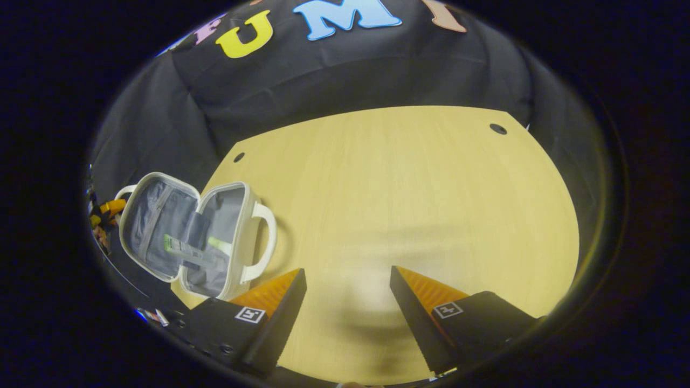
Check whether the distance from the camera to the spot at pixel 254,220 exceeds 37 centimeters.
nope
I need the actual distance from the spot at pixel 455,118 to the spot at pixel 373,279, not the on-screen one. Measure in centimetres. Reply in plain English.
Somewhere around 46.3 centimeters.
What distance separates the spot at pixel 351,200 from the camera? Measure in centimetres. Reply in plain English.
Roughly 28.6 centimeters.
